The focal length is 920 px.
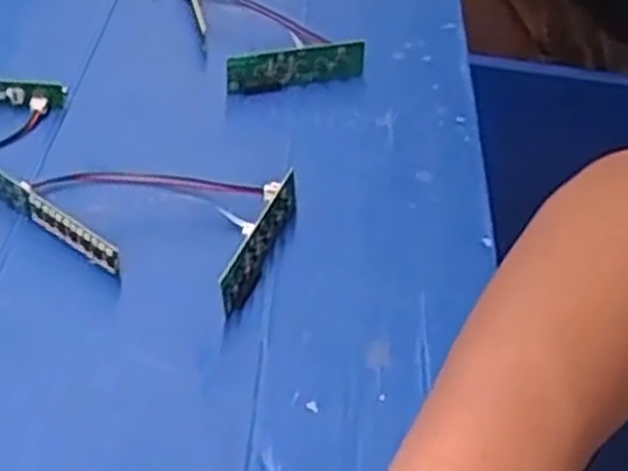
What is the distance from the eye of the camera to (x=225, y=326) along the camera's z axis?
15.10 inches

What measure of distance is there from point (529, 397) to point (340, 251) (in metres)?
0.143

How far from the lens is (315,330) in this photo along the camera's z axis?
1.283ft

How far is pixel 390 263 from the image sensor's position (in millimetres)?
423

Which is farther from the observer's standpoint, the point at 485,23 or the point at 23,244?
the point at 485,23

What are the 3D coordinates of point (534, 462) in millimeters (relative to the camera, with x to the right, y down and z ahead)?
(66, 69, 289)

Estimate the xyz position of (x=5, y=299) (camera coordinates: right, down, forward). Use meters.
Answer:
(-0.130, 0.027, 0.382)

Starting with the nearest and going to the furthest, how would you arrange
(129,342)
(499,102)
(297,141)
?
(129,342)
(297,141)
(499,102)

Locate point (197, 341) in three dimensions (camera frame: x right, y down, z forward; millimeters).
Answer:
(-48, 43, 377)

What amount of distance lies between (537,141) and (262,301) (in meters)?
0.607

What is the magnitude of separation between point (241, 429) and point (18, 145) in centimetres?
19.7

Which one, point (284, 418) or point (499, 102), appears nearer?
point (284, 418)

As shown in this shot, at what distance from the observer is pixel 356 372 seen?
37.5 centimetres

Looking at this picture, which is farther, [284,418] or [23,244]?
[23,244]

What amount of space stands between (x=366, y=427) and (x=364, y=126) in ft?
0.640

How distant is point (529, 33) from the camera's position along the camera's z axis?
0.997 m

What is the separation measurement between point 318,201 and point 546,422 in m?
0.183

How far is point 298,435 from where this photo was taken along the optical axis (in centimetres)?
35.1

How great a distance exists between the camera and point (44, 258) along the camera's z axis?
401mm

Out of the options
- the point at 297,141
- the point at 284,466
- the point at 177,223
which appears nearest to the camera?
the point at 284,466

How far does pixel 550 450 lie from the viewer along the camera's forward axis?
29.4 cm

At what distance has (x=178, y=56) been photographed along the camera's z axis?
520 millimetres

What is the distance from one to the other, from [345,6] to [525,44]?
0.491 m
